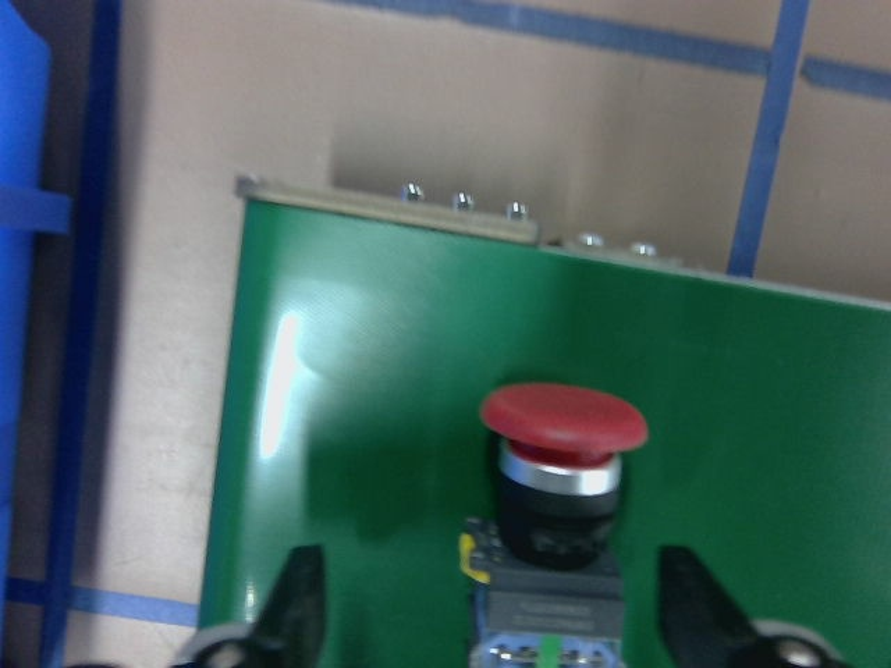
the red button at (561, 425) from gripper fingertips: 3.9cm
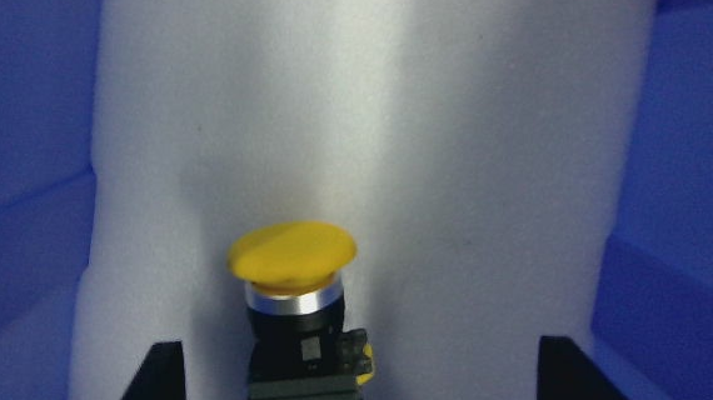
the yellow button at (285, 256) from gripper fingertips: 3.4cm
